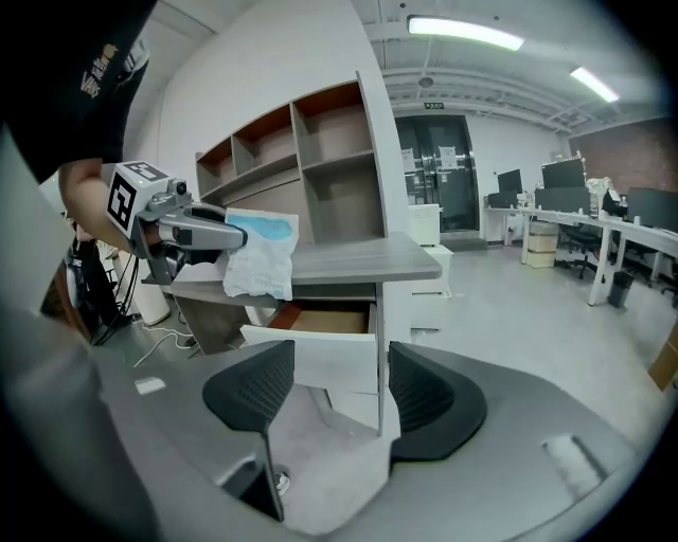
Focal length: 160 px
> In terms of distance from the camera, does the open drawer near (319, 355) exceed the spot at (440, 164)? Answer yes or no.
No
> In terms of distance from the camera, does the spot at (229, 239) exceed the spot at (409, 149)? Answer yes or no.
No
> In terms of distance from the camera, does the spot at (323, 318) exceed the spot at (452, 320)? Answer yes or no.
No
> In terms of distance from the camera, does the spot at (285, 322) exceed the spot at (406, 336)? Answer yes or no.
No
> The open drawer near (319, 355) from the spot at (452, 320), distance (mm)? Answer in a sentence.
The real-world distance between the open drawer near (319, 355) and the spot at (452, 320) is approximately 1328 mm.
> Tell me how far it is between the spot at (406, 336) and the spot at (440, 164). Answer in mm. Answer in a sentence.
The direct distance between the spot at (406, 336) and the spot at (440, 164) works out to 3443 mm.
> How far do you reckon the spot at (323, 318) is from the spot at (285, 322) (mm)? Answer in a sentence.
The vector from the spot at (323, 318) to the spot at (285, 322) has a length of 85 mm.
